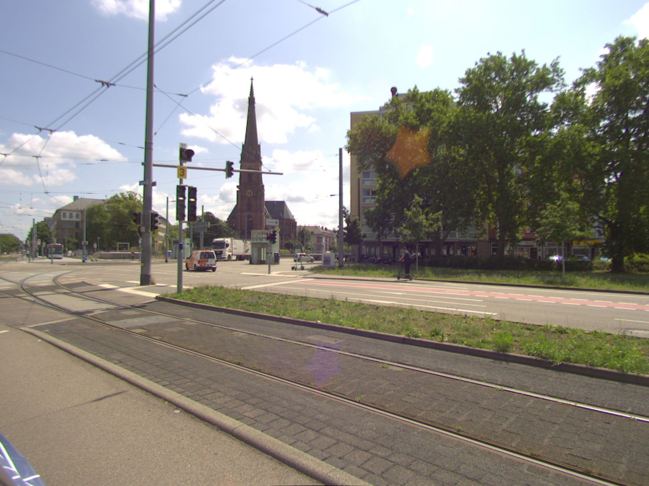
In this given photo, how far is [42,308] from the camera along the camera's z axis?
11.5 m

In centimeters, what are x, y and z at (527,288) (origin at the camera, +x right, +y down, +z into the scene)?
(1005, 217, 2014)

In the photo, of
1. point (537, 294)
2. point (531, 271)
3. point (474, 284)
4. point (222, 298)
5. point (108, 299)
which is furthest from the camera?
point (531, 271)

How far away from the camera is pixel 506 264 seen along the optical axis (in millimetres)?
38261

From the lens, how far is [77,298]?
14363 mm

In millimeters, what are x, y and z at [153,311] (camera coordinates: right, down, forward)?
(-4500, 1762, 10613)

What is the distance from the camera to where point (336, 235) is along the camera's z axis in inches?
1582

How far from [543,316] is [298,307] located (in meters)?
5.95

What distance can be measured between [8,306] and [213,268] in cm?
2188

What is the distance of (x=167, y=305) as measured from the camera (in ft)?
39.1

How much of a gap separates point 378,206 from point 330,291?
38.2 metres

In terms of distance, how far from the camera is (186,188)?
12.7m

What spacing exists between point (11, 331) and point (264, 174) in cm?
1657

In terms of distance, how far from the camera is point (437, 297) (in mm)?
14863

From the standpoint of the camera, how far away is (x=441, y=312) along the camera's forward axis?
34.7 feet

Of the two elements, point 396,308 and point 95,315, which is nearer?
point 95,315

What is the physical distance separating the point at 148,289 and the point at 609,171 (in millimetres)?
31434

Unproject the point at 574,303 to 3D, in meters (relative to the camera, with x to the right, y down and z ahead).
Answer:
(8.20, 1.92, 13.39)

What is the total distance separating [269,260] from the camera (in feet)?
168

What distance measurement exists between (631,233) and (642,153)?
614 centimetres

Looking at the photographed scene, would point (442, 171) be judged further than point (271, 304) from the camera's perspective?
Yes

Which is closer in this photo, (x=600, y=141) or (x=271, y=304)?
(x=271, y=304)

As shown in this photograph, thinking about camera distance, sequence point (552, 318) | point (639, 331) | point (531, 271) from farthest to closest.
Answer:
point (531, 271)
point (552, 318)
point (639, 331)
